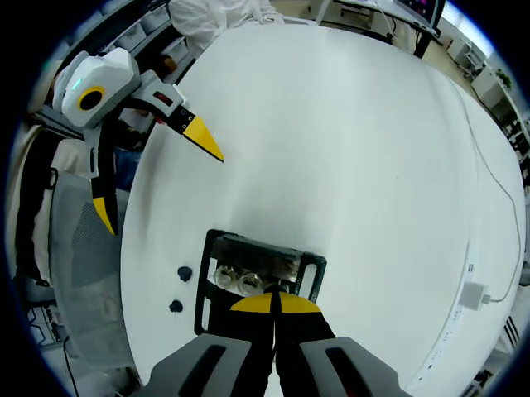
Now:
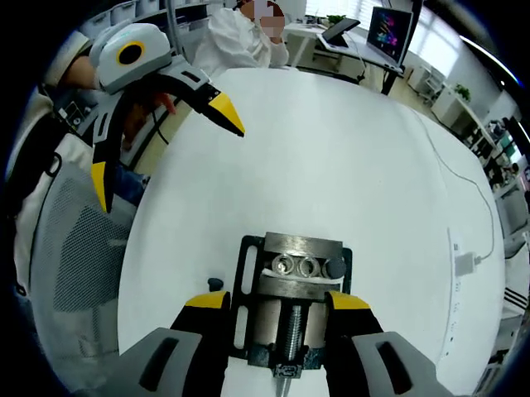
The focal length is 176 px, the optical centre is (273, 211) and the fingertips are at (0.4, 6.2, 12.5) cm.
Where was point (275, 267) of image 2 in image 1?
[216, 277]
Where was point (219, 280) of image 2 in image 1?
[189, 269]
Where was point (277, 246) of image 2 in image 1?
[224, 256]
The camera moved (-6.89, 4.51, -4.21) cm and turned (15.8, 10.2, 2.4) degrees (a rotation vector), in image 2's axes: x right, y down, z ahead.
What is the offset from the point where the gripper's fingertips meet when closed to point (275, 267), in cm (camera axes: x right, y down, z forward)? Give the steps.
Same point in image 1: (216, 277)
Lens distortion: small
Without the rotation = (216, 277) rotated by (-15.8, -10.2, -2.4) degrees = (170, 354)
Disparity in x = 170 - 275 = -105 px
Pixels from centre = 170 - 273 = -103 px
Depth = (focal length × move right - pixels from centre × move ahead) / disparity = (176 × (-6.89) - (-103) × (-4.21)) / (-105) = (-1212.64 - 433.63) / (-105) = -1646.27 / (-105) = 15.7 cm
Right of the camera ≈ 0.2 cm
Down from the camera ≈ 5.2 cm
Offset = (right, down, depth) - fingertips = (0.2, 5.2, 15.7) - (0.4, 6.2, 12.5) = (-0.2, -1.0, 3.2) cm
Between the fingers? no
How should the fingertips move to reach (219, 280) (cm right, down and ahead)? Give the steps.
Same point in image 1: (189, 269)
Lens distortion: too large to triangulate
Estimated depth ≈ 18.3 cm
Right of the camera ≈ -6.2 cm
Down from the camera ≈ 7.9 cm
Offset = (right, down, depth) - fingertips = (-6.2, 7.9, 18.3) - (0.4, 6.2, 12.5) = (-6.6, 1.7, 5.8) cm
Between the fingers? no
